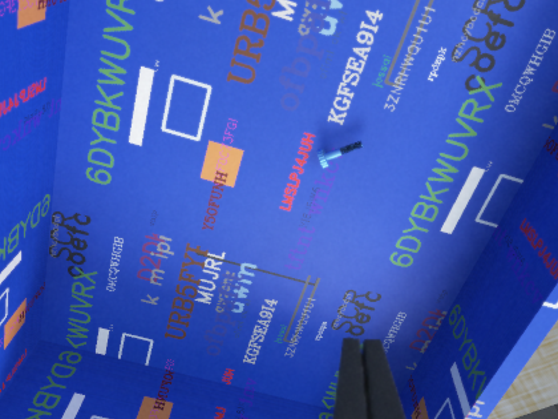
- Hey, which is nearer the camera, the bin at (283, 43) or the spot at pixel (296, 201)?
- The bin at (283, 43), I think.
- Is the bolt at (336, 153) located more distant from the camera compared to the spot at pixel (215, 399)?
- Nope.
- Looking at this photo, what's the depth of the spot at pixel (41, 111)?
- That's 176 mm.
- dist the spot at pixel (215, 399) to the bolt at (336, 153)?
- roughly 138 mm
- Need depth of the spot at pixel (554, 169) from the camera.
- Roughly 176 mm.
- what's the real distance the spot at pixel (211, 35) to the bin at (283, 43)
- Looks like 25 mm.
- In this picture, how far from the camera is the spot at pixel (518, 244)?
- 186 mm or so.
